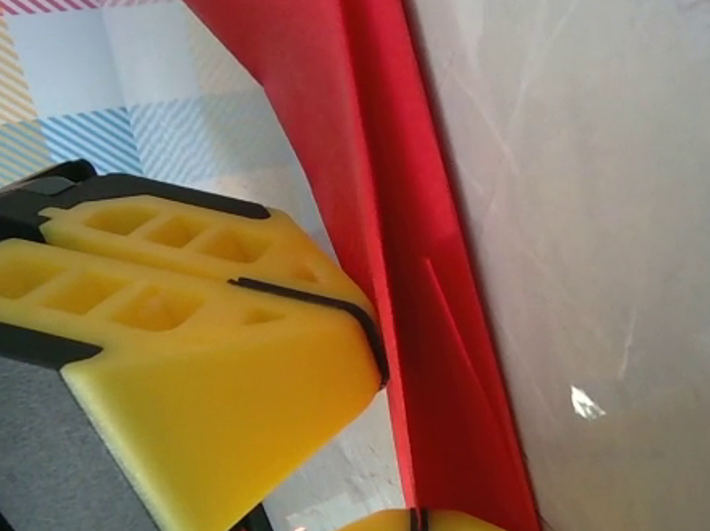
The spot at pixel (572, 271) has a depth from the camera of 0.06 m.
In camera coordinates, the spot at pixel (79, 375) has a depth of 0.08 m.
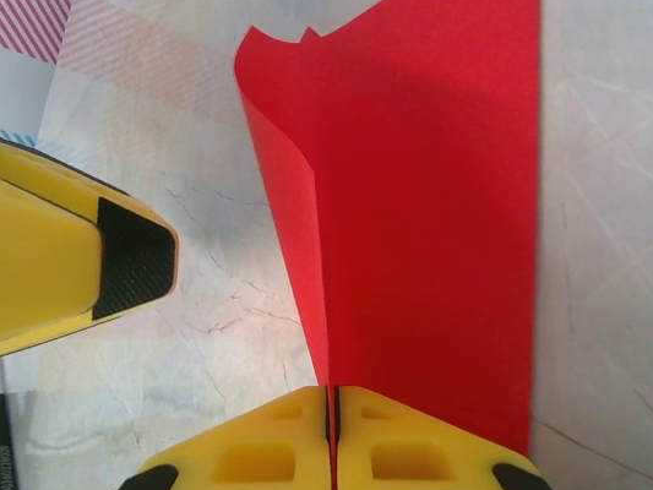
The spot at pixel (325, 33) has a depth from the camera of 0.14 m.
In camera coordinates, the spot at pixel (272, 366) has a depth of 0.14 m.
